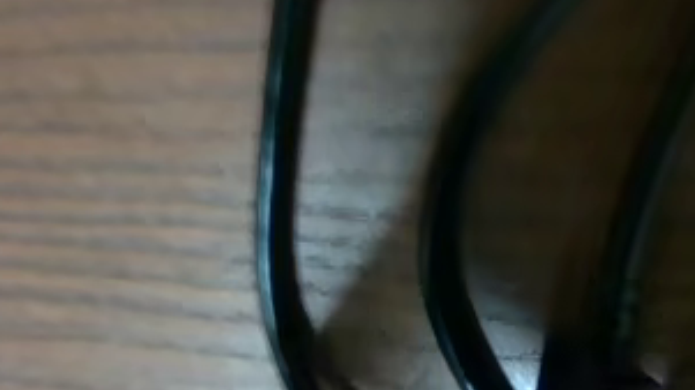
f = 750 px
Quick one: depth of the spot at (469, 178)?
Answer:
approx. 9.0 centimetres
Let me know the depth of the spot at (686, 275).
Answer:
approx. 8.3 centimetres
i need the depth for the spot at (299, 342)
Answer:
approx. 10.5 centimetres
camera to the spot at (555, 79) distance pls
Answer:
approx. 8.4 centimetres
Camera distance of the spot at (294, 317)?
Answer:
approx. 10.4 centimetres
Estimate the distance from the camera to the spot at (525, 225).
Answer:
approx. 8.9 centimetres
